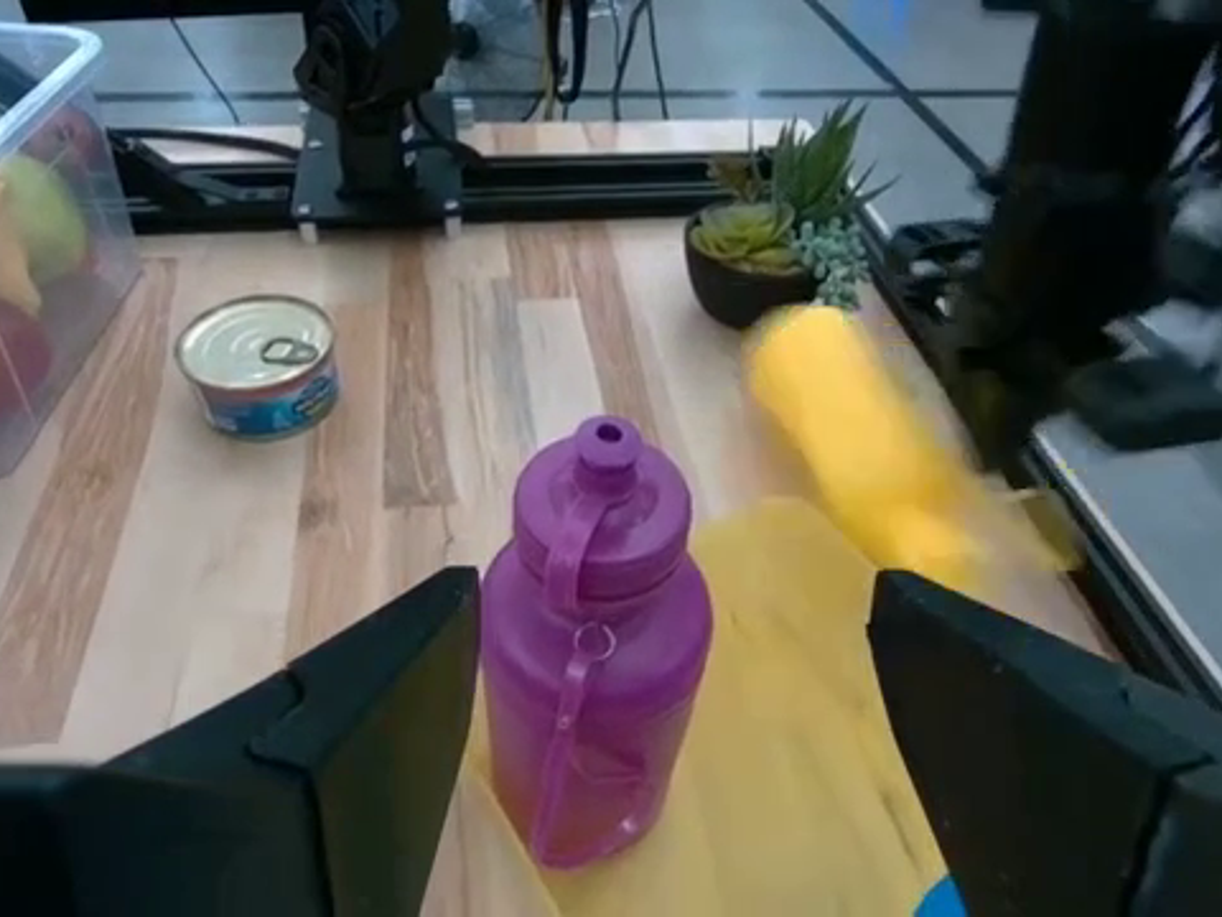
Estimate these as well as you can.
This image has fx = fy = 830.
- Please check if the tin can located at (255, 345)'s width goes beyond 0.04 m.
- Yes.
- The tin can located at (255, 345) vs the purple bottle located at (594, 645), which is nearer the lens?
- The purple bottle sits closer.
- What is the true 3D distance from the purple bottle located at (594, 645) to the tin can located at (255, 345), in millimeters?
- ~334 mm
